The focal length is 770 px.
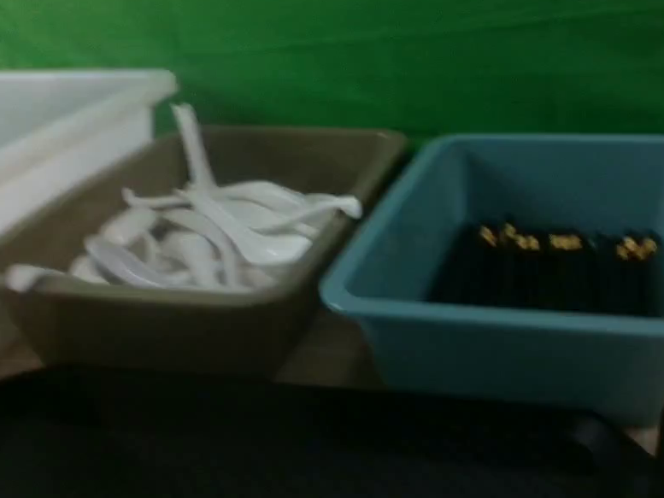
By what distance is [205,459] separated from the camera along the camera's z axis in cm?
45.7

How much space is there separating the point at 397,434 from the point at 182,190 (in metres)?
0.363

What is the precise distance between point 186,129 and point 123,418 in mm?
308

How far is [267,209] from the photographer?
2.058 feet

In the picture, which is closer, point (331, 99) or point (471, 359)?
point (471, 359)

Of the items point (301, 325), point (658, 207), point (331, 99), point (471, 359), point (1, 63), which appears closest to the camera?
point (471, 359)

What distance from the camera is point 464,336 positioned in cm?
41.6

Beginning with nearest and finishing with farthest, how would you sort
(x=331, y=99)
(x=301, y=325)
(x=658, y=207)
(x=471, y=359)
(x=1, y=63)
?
(x=471, y=359) → (x=301, y=325) → (x=658, y=207) → (x=331, y=99) → (x=1, y=63)

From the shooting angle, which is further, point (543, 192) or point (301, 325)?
point (543, 192)

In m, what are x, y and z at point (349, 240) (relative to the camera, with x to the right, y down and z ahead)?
(0.012, -0.006, 0.530)

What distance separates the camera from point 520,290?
0.570m

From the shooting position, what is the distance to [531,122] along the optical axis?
659 mm

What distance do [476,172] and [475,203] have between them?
3.0cm

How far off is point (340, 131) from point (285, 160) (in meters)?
0.061

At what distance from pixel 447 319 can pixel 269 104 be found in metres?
0.391

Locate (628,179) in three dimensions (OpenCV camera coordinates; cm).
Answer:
(24.4, -5.7, 61.6)

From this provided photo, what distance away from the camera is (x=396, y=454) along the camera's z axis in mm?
439

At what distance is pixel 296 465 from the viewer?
0.440m

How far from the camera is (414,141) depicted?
70.3 cm

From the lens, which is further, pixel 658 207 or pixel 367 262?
pixel 658 207

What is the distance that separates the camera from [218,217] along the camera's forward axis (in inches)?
24.05

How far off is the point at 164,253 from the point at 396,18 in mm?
271

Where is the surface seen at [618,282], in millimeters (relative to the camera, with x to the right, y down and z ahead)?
(215, 25, 564)
